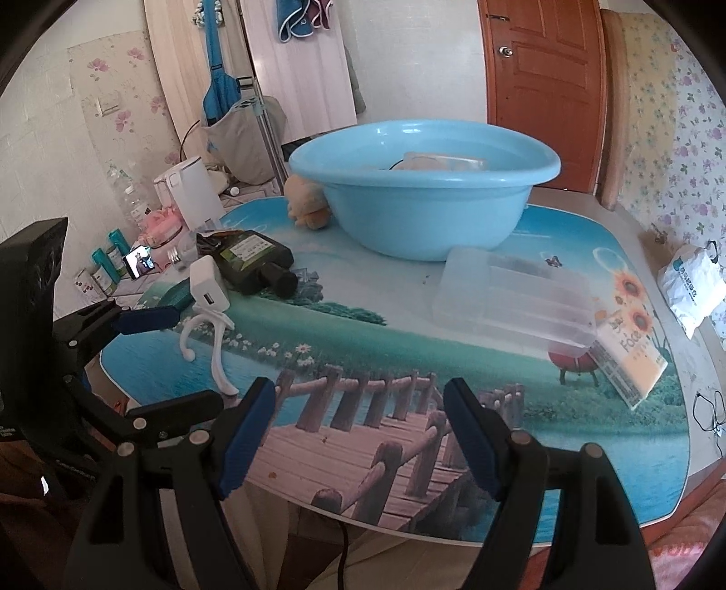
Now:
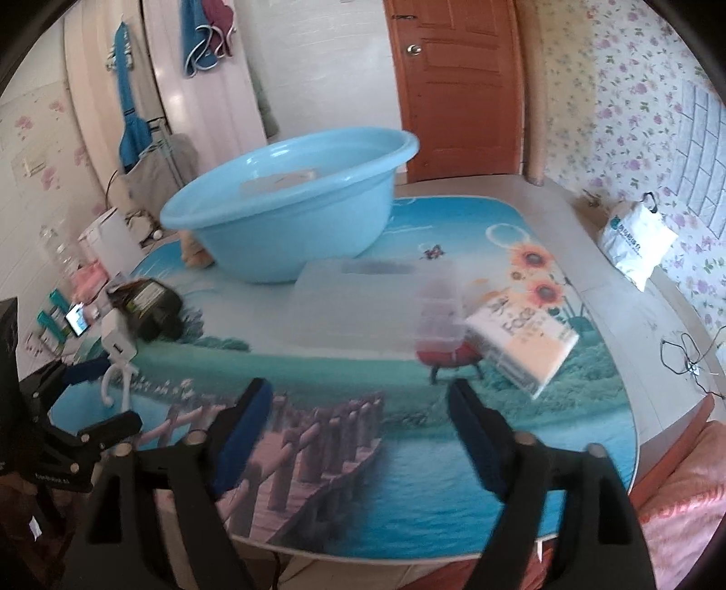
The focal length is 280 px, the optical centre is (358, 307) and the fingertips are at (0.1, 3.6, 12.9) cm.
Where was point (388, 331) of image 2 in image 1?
[536, 329]
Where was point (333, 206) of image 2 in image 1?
[484, 201]
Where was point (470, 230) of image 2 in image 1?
[580, 248]
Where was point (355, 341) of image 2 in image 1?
[500, 333]
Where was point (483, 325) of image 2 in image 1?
[607, 339]
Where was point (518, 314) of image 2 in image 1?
[630, 335]
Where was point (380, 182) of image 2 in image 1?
[525, 190]
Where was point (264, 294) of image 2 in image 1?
[396, 269]
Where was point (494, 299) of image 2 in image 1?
[612, 317]
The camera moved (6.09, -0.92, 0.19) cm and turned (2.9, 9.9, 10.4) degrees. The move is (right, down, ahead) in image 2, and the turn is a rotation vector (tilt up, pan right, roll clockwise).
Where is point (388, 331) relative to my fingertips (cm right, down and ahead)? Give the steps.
In image 1: (536, 329)
Lens distortion: too large to triangulate
Depth by eye: about 14.7 cm
Right of the camera = (x - centre x) * depth / focal length = (388 - 358) * 14.7 / 280 = 1.6 cm
Down from the camera = (y - centre y) * depth / focal length = (331 - 307) * 14.7 / 280 = 1.3 cm
From the fingertips = (right, down, depth) - fingertips = (1.6, 1.3, 14.7) - (0.1, 3.6, 12.9) = (1.5, -2.3, 1.8) cm
Between the fingers? no
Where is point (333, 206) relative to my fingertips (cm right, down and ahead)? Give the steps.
In image 1: (484, 201)
Lens distortion: too large to triangulate
Depth by eye: about 16.3 cm
Right of the camera: about -1.5 cm
Down from the camera: about -6.1 cm
From the fingertips = (right, down, depth) - fingertips = (-1.5, -6.1, 16.3) - (0.1, 3.6, 12.9) = (-1.6, -9.7, 3.4) cm
Between the fingers? no
